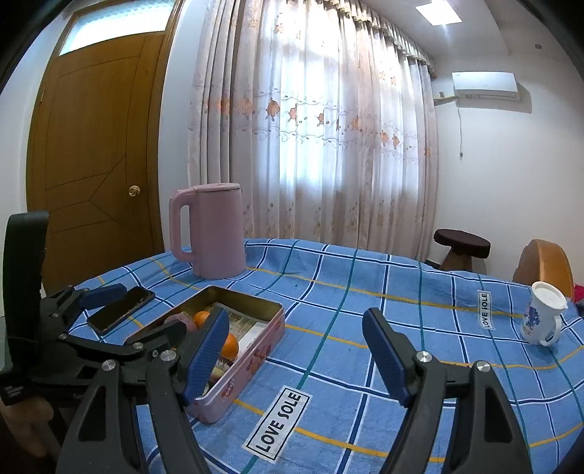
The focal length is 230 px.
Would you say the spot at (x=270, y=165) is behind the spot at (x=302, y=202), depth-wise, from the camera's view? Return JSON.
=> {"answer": false}
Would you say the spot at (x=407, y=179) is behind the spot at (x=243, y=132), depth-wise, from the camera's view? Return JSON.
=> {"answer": true}
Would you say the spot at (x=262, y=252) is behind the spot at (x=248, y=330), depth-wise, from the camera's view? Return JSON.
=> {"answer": true}
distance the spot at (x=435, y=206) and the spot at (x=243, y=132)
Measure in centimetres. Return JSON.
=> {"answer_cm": 221.6}
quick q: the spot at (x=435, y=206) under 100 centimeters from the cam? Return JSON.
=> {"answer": false}
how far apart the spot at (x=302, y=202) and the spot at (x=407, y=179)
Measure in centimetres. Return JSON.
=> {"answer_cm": 119.4}
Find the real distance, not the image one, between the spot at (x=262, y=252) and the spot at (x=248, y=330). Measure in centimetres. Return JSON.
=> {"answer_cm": 28.6}
